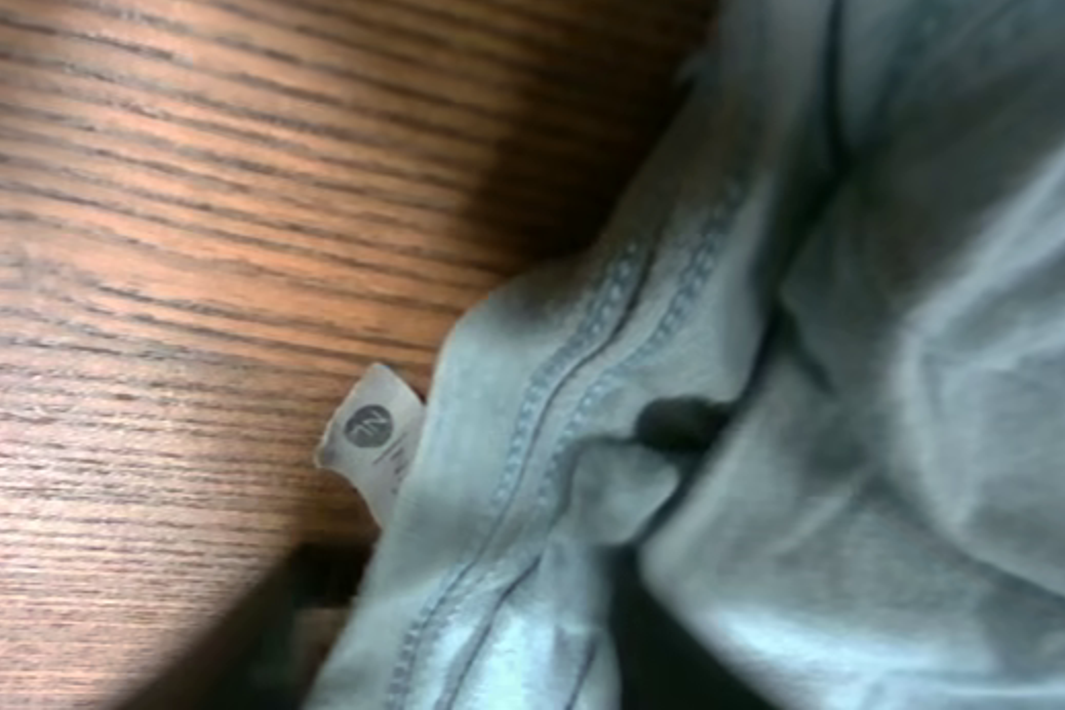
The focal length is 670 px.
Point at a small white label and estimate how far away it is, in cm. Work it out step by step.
Location: (370, 436)
Opposite edges: (330, 423), (412, 458)
Size in pixels = sqrt((412 - 330)^2 + (458 - 423)^2) = 89 px
Physical size ≈ 1.2 cm
Distance from the camera = focal length * physical size / size in pixels = 670 * 1.2 / 89 = 9.0 cm
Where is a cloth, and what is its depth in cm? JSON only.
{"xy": [772, 401], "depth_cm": 8.8}
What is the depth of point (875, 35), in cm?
7.3
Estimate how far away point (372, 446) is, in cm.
9.0
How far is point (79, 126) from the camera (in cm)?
7.1
